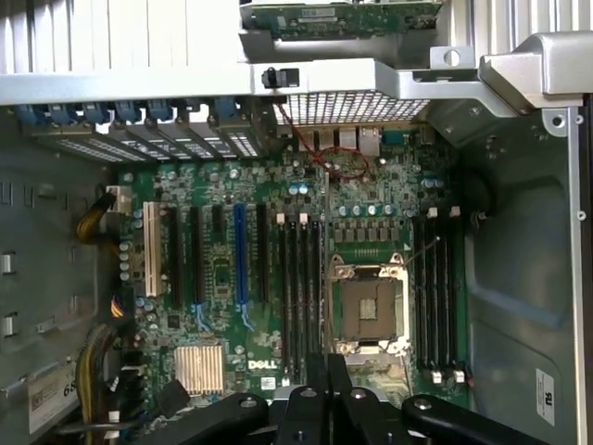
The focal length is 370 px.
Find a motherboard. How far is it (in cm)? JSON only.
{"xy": [260, 263], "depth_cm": 34.0}
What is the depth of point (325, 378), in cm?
11.2
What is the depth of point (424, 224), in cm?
33.6
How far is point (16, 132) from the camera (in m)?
0.230
